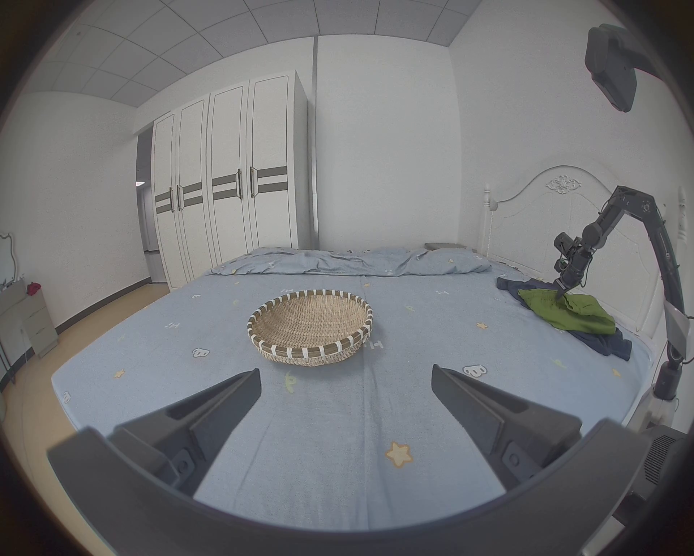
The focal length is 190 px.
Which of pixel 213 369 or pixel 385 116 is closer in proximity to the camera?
pixel 213 369

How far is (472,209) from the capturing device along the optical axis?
1540 millimetres

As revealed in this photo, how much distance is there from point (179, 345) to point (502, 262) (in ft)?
5.809

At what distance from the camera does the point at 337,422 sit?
0.781 ft

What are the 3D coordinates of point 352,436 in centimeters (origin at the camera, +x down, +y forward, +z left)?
(22.2, 21.5, -0.7)

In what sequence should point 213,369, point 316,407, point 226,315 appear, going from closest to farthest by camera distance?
point 316,407 → point 213,369 → point 226,315

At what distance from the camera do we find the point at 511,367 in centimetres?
29.8

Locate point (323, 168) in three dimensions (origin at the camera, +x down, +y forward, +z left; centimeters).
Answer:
(-108.9, 169.2, 23.6)

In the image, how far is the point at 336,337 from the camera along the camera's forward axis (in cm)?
43.7

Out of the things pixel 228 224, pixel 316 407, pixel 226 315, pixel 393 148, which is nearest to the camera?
pixel 316 407

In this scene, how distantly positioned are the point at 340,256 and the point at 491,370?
0.822m

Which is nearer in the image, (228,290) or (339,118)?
(228,290)

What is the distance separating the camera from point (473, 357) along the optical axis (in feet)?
1.139

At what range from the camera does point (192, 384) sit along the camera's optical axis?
268mm

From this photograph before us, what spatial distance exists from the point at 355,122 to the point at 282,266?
1660 millimetres

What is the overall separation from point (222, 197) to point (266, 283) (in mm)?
1069

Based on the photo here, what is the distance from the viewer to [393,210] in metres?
1.820

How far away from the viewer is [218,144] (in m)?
1.144

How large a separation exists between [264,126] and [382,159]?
3.694ft

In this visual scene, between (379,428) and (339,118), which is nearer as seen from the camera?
(379,428)

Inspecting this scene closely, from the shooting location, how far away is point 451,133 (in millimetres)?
1517

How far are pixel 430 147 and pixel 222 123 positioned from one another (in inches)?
76.57

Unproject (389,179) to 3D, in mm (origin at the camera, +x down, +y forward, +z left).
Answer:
(-991, 1724, -427)
